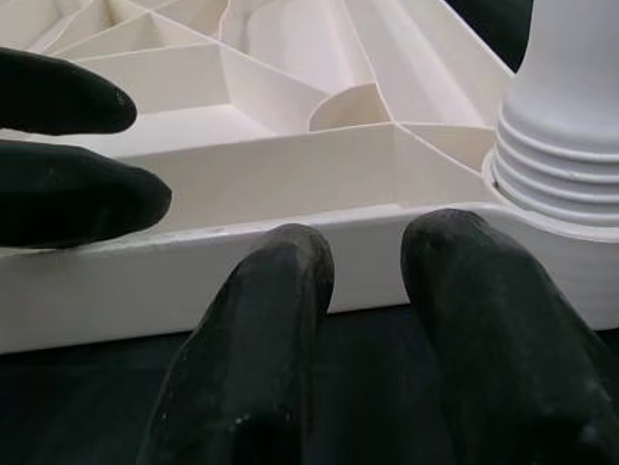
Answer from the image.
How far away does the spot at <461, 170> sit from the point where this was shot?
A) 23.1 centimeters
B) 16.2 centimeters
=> B
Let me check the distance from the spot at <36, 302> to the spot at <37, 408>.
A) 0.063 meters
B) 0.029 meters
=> B
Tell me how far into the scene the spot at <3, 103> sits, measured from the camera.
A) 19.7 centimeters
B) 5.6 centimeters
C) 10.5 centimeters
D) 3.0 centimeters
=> A
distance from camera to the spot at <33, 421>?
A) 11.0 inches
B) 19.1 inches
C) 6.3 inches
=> C
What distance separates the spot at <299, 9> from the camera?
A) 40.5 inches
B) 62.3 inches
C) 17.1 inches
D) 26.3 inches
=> C
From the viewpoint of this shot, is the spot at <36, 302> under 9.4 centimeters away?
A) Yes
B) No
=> B
